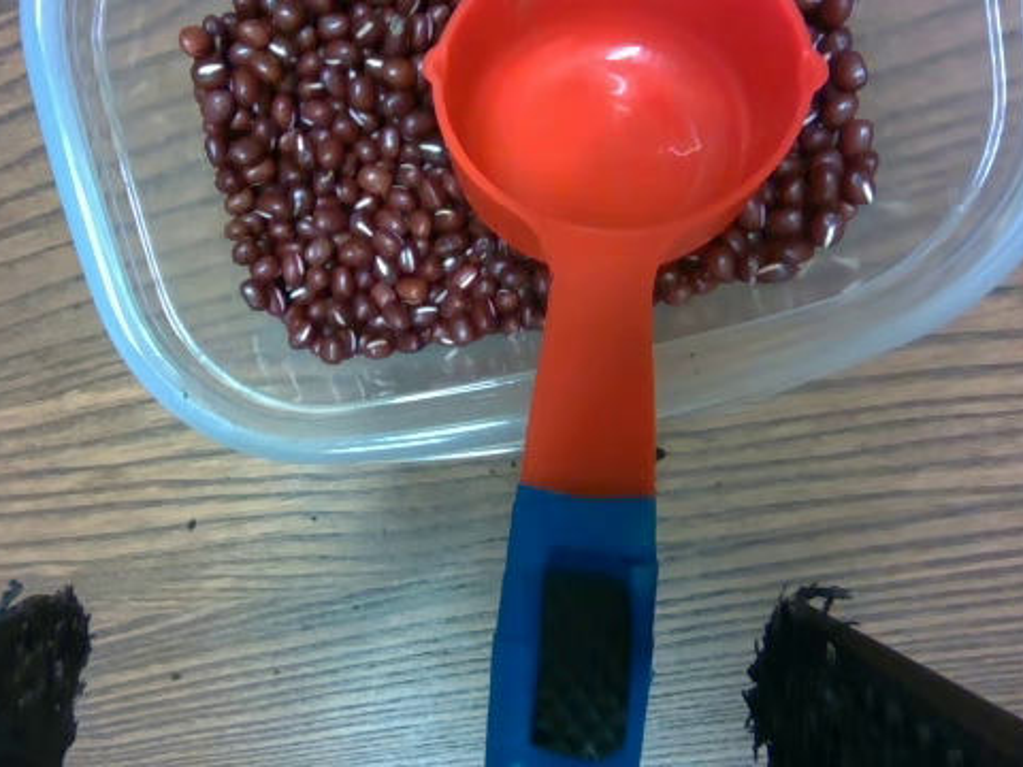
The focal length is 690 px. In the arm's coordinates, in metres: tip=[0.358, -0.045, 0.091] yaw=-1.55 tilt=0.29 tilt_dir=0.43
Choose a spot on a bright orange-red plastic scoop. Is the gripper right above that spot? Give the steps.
Bright orange-red plastic scoop: at (621, 105)
Spot straight below the gripper: (472, 451)
Offset right in the image: about 0.031 m
Offset up in the image: about 0.081 m
Image right, in the arm's axes = (cos(yaw), sin(yaw)) = (cos(-1.55), sin(-1.55)) = (0.021, -1.000)
Image up, in the arm's axes = (-sin(yaw), cos(yaw)) = (1.000, 0.021)
Move = offset right * image right + offset up * image up = 0.031 * (0.021, -1.000) + 0.081 * (1.000, 0.021) = (0.082, -0.029) m
Target = tip + move = (0.358, -0.045) + (0.082, -0.029) = (0.440, -0.074) m
Length of the move = sqrt(0.082^2 + (-0.029)^2) = 0.087 m
Lined up (within 0.02 m)? 0.087 >= 0.02, so no
